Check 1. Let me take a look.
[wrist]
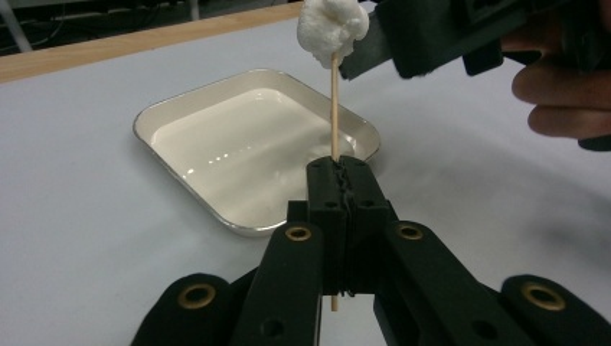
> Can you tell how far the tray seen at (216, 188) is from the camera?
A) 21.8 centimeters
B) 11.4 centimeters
A
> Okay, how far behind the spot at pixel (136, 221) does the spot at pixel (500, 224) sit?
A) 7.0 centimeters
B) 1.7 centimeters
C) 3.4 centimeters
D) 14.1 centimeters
C
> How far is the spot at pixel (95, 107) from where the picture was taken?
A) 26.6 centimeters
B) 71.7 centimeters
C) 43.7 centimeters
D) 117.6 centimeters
A
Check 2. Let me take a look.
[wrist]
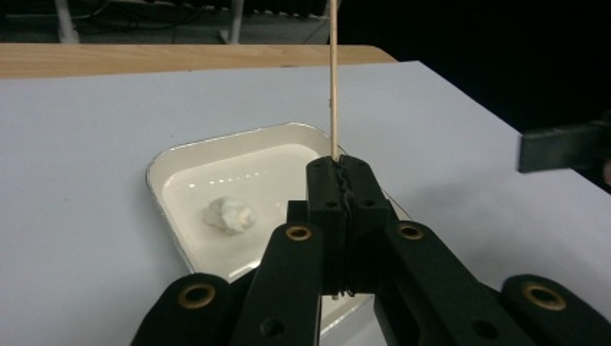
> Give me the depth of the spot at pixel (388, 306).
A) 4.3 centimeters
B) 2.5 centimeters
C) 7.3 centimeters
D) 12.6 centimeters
C
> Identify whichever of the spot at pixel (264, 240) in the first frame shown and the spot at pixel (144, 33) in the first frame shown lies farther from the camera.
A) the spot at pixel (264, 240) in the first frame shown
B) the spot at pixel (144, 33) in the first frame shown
B
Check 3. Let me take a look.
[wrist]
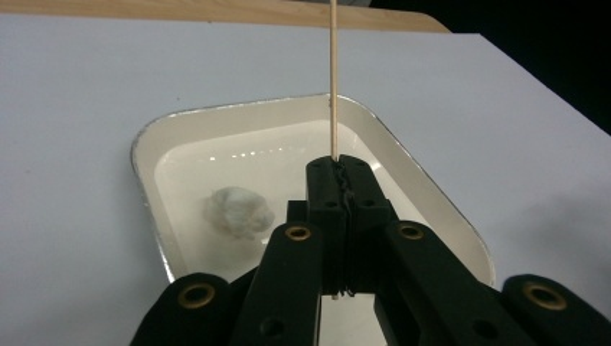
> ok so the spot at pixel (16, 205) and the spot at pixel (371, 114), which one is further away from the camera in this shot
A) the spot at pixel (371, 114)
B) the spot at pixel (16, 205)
A
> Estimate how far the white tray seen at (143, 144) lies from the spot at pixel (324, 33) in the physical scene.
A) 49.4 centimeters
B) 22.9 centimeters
B
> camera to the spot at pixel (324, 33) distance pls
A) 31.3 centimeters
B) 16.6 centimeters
A
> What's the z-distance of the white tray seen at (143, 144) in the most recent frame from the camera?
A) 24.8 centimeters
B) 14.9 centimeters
B
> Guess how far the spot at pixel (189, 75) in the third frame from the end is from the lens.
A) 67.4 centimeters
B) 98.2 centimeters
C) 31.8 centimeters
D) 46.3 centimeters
C
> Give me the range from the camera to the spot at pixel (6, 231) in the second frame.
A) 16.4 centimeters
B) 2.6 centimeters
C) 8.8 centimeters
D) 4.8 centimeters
A
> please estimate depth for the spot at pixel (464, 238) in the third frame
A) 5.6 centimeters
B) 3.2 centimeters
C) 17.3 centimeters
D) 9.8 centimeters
C
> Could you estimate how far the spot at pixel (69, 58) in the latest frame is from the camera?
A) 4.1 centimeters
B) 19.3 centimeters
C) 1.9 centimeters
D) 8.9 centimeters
B
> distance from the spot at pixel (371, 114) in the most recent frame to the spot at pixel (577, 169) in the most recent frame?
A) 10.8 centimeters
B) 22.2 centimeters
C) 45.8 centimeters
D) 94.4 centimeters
B
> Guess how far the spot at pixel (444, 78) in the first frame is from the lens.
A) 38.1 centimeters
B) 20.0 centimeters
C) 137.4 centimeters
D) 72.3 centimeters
A
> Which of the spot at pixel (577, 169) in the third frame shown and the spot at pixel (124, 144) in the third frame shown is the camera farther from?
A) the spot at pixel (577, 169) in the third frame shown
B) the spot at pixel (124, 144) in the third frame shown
A
